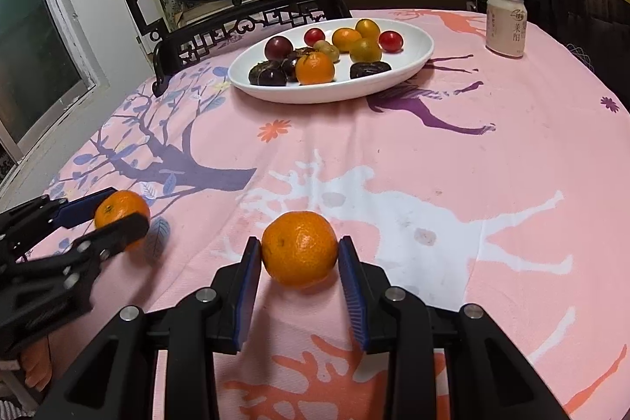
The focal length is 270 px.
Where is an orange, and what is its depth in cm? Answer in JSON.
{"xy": [299, 245], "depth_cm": 11.4}
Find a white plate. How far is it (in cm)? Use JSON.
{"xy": [417, 49], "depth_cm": 27.8}
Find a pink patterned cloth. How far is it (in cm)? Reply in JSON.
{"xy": [494, 182], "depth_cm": 15.0}
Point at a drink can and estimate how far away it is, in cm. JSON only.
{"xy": [506, 31], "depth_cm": 24.4}
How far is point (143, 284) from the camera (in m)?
0.160
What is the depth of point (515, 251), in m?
0.114
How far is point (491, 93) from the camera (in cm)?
21.5
